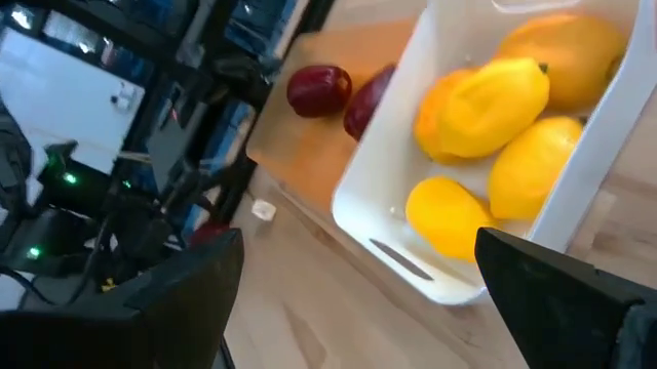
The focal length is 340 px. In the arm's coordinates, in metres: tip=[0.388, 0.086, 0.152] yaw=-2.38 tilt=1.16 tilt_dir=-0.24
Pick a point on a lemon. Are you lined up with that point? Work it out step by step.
Lemon: pixel (448, 214)
Spot straight below the gripper: (563, 303)
Offset right in the image ≈ -0.035 m
Offset up in the image ≈ 0.056 m
Image right, in the arm's axes = (cos(yaw), sin(yaw)) = (cos(-2.38), sin(-2.38)) = (-0.724, -0.690)
Image up, in the arm's axes = (-sin(yaw), cos(yaw)) = (0.690, -0.724)
Move = offset right × image right + offset up × image up = -0.035 × (-0.724, -0.690) + 0.056 × (0.690, -0.724) = (0.064, -0.016) m
Target = tip + move = (0.388, 0.086) + (0.064, -0.016) = (0.452, 0.070) m
Length of the move = √(0.064² + (-0.016)²) = 0.066 m
Lined up (within 0.02 m)? 0.066 ≥ 0.02, so no
